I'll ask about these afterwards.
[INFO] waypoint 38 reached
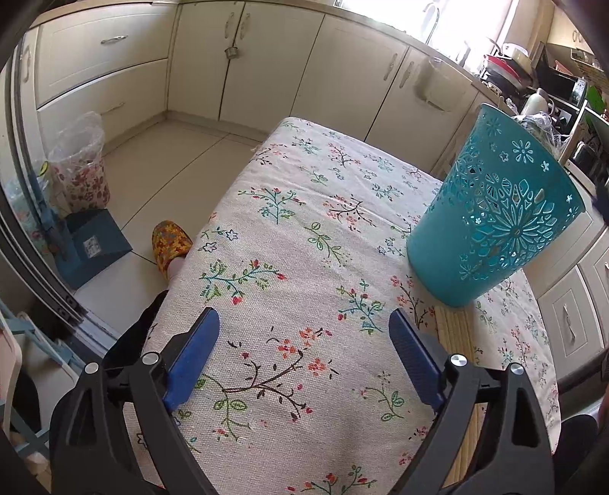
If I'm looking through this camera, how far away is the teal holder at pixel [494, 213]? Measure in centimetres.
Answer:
I'd say 12.2 centimeters.
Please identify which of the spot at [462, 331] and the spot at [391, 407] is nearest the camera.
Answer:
The spot at [391, 407] is nearer.
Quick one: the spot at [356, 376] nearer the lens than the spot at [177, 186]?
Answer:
Yes
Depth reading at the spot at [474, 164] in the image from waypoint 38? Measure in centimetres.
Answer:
It's about 13.2 centimeters away.
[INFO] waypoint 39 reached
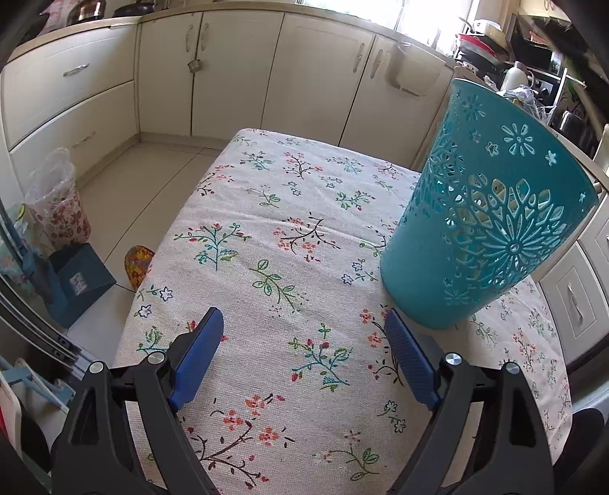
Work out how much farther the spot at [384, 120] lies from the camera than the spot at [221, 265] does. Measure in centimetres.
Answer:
My estimate is 71.3 centimeters.
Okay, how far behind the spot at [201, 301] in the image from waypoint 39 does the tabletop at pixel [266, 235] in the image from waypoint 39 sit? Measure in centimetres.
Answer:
Looks like 4.9 centimeters.
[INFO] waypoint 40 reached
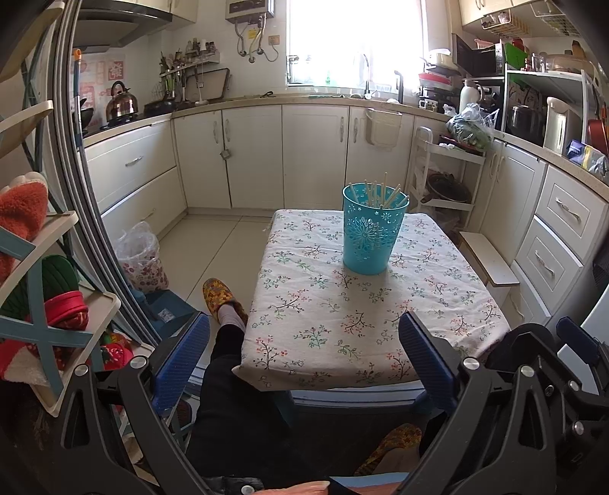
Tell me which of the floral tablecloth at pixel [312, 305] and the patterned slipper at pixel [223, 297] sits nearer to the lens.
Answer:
The closer one is the floral tablecloth.
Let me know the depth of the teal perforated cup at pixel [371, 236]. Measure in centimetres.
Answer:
The camera is 41.4 centimeters from the teal perforated cup at pixel [371, 236].
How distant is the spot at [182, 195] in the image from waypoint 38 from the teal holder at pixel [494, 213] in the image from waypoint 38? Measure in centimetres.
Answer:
My estimate is 86.1 centimeters.
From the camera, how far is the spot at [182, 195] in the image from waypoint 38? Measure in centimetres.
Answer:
Somewhere near 74.9 centimeters.
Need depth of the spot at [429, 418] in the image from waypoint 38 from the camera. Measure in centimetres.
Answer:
Around 11.0 centimeters.
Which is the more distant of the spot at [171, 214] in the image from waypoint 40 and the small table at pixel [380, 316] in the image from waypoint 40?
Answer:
The spot at [171, 214] in the image from waypoint 40 is more distant.
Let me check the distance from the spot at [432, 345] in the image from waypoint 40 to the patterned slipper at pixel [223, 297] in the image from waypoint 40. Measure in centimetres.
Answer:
approx 85.2 centimeters
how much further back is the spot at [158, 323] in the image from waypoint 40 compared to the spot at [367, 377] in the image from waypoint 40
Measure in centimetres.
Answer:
The spot at [158, 323] in the image from waypoint 40 is 40.9 centimeters farther back.
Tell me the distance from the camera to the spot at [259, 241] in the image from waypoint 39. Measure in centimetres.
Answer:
Its depth is about 17.8 centimeters.
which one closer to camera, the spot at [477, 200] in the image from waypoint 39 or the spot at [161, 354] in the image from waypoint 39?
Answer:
The spot at [161, 354] in the image from waypoint 39, it seems.
